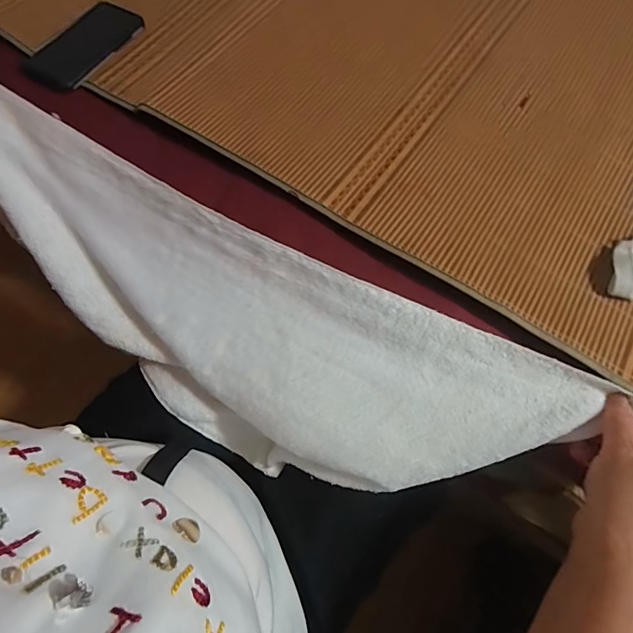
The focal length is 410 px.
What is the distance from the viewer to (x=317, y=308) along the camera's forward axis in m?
0.407

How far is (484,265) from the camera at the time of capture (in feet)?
1.516

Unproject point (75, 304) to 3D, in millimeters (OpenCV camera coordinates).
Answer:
(-263, -12, 438)

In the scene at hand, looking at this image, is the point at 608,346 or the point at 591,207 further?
the point at 591,207

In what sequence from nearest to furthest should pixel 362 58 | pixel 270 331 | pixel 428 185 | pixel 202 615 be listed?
1. pixel 202 615
2. pixel 270 331
3. pixel 428 185
4. pixel 362 58

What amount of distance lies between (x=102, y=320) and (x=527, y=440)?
17.20 inches

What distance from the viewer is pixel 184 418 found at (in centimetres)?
44.5

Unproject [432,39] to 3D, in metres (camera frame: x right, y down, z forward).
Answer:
(0.162, -0.391, 0.616)

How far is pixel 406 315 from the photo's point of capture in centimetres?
38.6

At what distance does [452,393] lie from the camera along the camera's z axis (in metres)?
0.380

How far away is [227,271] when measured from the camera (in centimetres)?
42.7

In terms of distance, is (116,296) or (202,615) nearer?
(202,615)

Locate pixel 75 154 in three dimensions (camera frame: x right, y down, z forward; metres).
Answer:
(-0.238, -0.159, 0.403)

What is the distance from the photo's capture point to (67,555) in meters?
0.215

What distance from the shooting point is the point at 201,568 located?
24.3cm

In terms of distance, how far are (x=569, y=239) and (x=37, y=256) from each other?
59.4cm

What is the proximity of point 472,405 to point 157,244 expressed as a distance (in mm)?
353

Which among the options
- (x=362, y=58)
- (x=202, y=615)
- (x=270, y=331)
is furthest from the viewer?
(x=362, y=58)

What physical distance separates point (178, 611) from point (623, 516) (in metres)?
0.300

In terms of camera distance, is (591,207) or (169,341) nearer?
(169,341)

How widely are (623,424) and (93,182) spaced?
53.2 cm

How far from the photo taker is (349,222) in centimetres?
47.0

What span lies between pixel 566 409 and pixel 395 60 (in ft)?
1.677
